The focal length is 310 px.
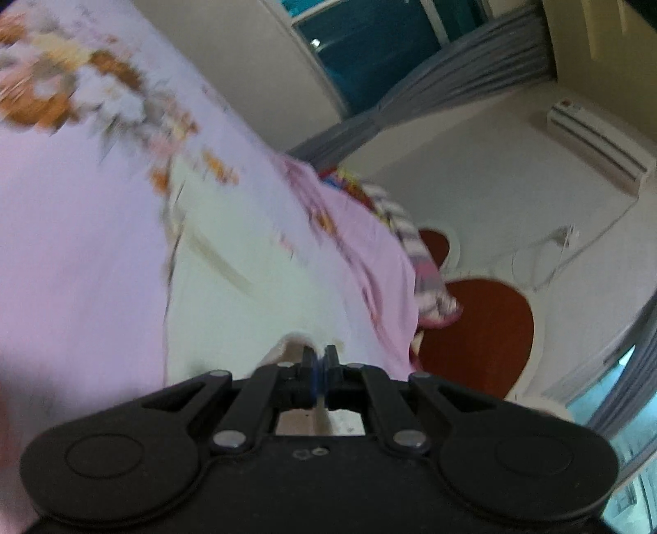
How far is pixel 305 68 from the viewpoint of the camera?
58.06 inches

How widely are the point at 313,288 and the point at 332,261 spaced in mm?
261

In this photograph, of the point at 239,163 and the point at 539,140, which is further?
the point at 539,140

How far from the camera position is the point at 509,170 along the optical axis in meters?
1.532

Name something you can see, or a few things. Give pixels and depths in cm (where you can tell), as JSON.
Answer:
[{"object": "red-brown headboard", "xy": [477, 328], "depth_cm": 116.8}, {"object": "small pale cream garment", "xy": [253, 279], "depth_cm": 40.4}, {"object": "air conditioner", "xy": [595, 143]}]

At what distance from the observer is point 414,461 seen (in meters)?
0.052

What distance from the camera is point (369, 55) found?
152.7 centimetres

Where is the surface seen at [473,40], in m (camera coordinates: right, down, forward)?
(1.030, -1.608, 1.397)

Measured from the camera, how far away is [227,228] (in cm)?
41.7

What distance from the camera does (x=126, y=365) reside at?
0.161m

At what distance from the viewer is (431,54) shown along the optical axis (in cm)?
157.6

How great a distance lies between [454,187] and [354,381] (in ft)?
6.147

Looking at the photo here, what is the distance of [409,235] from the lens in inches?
43.62

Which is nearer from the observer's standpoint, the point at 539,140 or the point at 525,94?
the point at 539,140

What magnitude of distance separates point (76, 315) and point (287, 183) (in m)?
0.888

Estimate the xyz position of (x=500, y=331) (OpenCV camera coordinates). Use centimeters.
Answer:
(74.6, 22.5, 110.1)

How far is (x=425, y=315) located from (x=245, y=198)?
79.4 cm

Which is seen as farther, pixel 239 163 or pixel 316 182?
pixel 316 182
